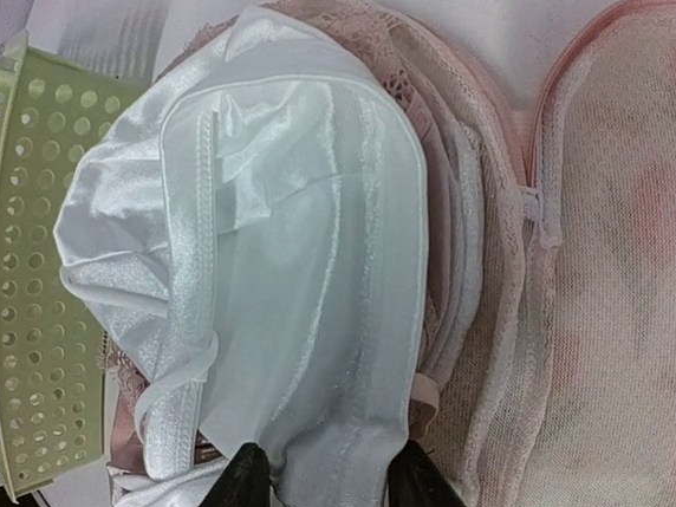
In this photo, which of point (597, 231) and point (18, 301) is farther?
point (18, 301)

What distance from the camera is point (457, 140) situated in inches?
3.84

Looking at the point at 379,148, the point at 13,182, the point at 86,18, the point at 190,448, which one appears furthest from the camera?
the point at 86,18

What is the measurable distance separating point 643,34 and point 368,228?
109 millimetres

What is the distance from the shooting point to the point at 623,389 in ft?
0.313

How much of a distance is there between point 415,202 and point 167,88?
0.273 ft

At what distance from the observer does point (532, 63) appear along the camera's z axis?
109 millimetres

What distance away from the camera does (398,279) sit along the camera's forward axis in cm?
8.6

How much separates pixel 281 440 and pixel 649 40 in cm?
15.7

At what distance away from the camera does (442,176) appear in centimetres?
9.7

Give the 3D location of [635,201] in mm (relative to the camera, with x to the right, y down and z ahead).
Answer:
(86, -15, 95)

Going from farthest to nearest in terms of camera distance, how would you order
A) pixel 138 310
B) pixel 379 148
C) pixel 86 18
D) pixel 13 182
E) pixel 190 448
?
pixel 86 18
pixel 13 182
pixel 138 310
pixel 190 448
pixel 379 148

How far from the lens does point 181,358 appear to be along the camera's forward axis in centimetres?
10.8

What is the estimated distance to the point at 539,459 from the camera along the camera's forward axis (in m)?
0.107

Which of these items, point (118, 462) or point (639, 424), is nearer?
point (639, 424)

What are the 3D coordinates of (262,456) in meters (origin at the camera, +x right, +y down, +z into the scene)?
(-0.017, 0.046, 0.083)

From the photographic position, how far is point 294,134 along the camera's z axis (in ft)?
0.306

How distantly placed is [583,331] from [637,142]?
5.8 centimetres

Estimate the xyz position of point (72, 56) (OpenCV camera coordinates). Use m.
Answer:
(-0.238, -0.179, 0.282)

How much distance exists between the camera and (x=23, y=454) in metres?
0.180

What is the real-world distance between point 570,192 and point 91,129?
21.6 cm

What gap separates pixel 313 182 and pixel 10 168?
16.0cm

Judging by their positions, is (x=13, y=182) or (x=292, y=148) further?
(x=13, y=182)
